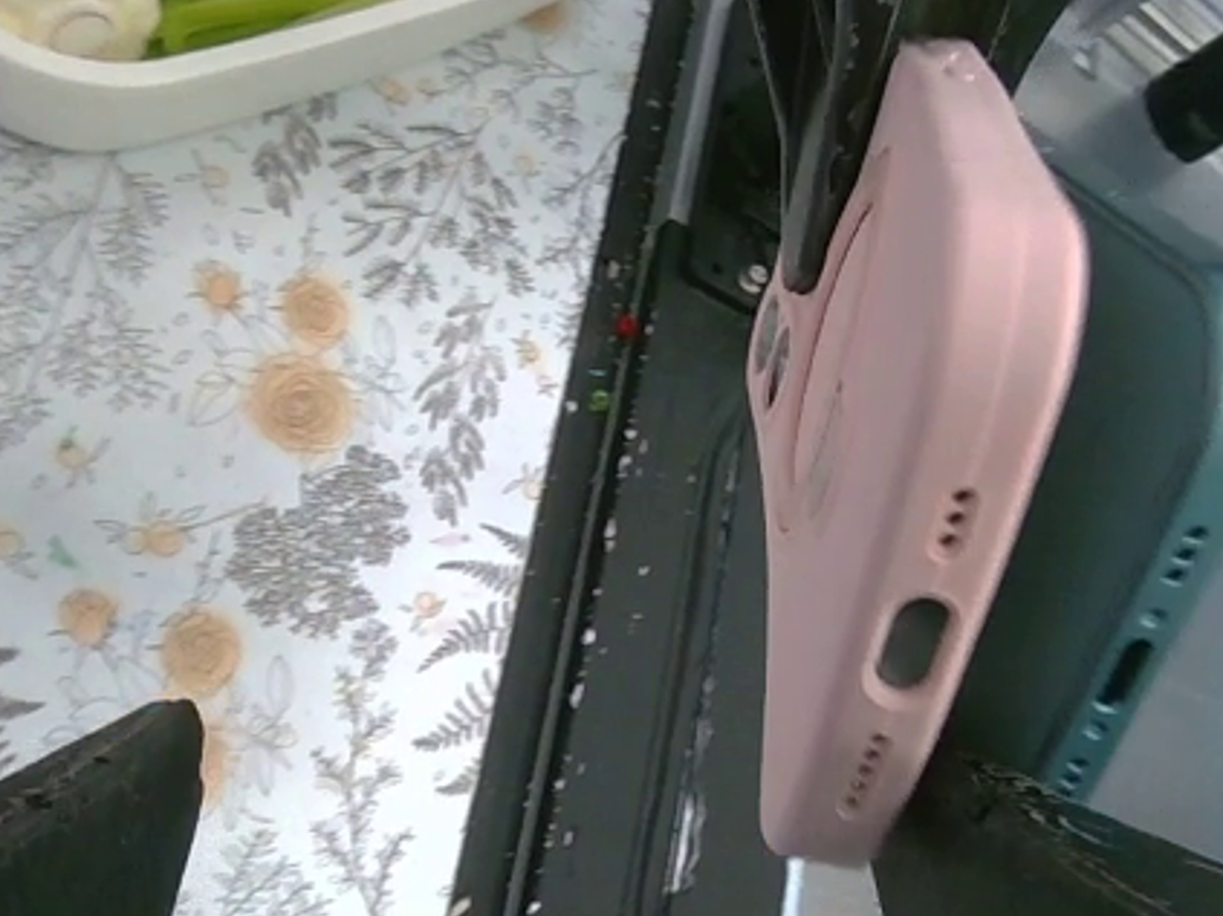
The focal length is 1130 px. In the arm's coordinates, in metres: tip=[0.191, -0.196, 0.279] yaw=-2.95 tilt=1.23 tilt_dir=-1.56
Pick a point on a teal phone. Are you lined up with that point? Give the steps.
Teal phone: pixel (1186, 374)
Where the gripper would land, going straight down: (158, 868)
Offset right in the picture ≈ 0.018 m
Offset up in the picture ≈ 0.017 m
Picture right, in the arm's axes = (cos(yaw), sin(yaw)) = (cos(-2.95), sin(-2.95)) = (-0.982, -0.190)
Picture up, in the arm's axes = (-sin(yaw), cos(yaw)) = (0.190, -0.982)
Move = offset right × picture right + offset up × picture up = 0.018 × (-0.982, -0.190) + 0.017 × (0.190, -0.982) = (-0.014, -0.020) m
New position = tip + move = (0.191, -0.196) + (-0.014, -0.020) = (0.177, -0.216) m
Length of the move = √((-0.014)² + (-0.020)²) = 0.024 m
Lined up (within 0.02 m)? 0.024 ≥ 0.02, so no
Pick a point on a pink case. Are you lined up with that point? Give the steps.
Pink case: pixel (903, 382)
Where the gripper would land, going straight down: (158, 868)
Offset right in the picture ≈ 0.003 m
Offset up in the picture ≈ 0.020 m
Picture right, in the arm's axes = (cos(yaw), sin(yaw)) = (cos(-2.95), sin(-2.95)) = (-0.982, -0.190)
Picture up, in the arm's axes = (-sin(yaw), cos(yaw)) = (0.190, -0.982)
Move = offset right × picture right + offset up × picture up = 0.003 × (-0.982, -0.190) + 0.020 × (0.190, -0.982) = (0.001, -0.020) m
New position = tip + move = (0.191, -0.196) + (0.001, -0.020) = (0.192, -0.216) m
Length of the move = √(0.001² + (-0.020)²) = 0.02002 m
Lined up (within 0.02 m)? 0.02002 ≥ 0.02, so no
